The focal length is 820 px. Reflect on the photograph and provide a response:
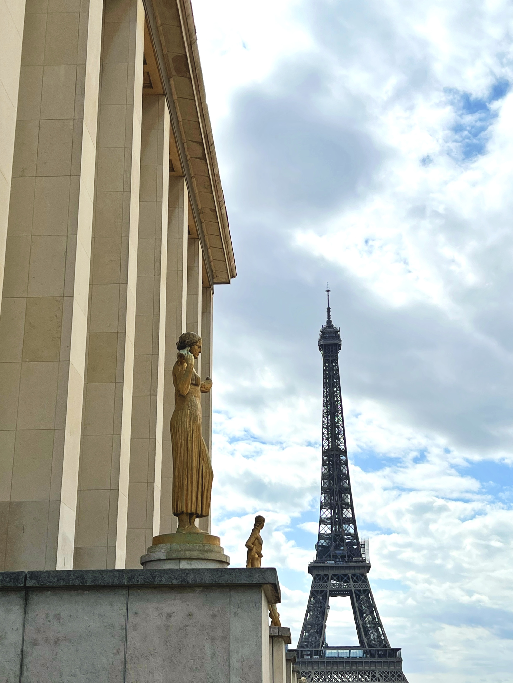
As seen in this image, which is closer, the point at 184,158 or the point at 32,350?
the point at 32,350

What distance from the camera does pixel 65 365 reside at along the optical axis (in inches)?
574

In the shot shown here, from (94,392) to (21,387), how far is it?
14.8ft

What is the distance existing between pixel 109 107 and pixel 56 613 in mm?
14259

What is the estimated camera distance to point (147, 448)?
22.7 metres

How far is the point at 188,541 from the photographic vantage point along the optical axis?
37.8 feet

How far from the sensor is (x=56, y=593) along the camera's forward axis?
32.6ft

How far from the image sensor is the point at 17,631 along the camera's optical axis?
9.78 m

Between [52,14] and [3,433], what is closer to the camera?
[3,433]

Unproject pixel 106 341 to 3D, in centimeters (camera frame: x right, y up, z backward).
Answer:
(-353, 0, -1919)

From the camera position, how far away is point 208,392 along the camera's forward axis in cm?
3669

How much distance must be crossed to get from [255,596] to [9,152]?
26.2 ft

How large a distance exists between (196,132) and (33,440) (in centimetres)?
1788

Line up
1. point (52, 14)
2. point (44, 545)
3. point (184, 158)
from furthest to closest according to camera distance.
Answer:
1. point (184, 158)
2. point (52, 14)
3. point (44, 545)

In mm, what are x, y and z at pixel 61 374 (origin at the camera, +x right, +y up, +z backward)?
(-3454, -591, -14523)

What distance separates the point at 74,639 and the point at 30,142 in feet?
32.9

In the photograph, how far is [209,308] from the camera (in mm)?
39969

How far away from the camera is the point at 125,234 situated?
19.5m

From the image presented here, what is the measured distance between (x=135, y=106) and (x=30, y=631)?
47.1 ft

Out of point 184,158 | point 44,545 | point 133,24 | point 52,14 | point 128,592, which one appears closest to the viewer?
point 128,592

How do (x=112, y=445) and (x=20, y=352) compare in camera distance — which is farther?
(x=112, y=445)

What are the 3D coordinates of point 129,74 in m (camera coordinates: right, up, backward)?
(-3.22, 6.80, -20.81)

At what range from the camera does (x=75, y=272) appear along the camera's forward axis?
49.4 ft
